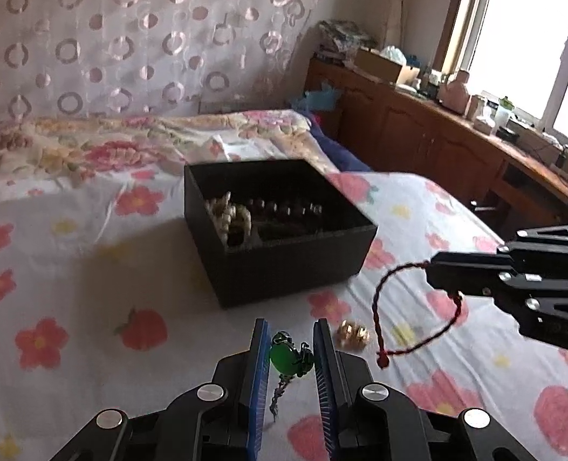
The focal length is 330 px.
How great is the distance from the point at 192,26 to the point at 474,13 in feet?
5.618

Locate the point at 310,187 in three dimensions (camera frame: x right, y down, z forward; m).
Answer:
(0.027, -0.043, 0.327)

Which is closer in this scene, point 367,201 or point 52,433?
point 52,433

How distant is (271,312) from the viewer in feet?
0.790

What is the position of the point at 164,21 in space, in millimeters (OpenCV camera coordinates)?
(-687, -1200, 1535)

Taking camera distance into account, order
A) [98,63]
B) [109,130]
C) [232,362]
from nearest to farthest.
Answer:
[232,362] → [109,130] → [98,63]

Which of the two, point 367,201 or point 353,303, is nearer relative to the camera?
point 353,303

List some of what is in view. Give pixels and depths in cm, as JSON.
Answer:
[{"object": "green pendant", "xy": [282, 357], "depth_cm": 11.6}]

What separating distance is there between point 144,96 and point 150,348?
1952 millimetres

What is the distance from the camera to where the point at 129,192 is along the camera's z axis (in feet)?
1.092

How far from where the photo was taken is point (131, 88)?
1691 mm

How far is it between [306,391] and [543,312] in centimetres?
14.7

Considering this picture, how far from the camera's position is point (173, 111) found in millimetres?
1915

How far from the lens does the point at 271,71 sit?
2014mm

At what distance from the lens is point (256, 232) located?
27.8 centimetres

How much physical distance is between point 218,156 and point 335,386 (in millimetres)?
979

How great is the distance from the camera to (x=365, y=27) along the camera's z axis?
2021 millimetres

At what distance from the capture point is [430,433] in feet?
0.205
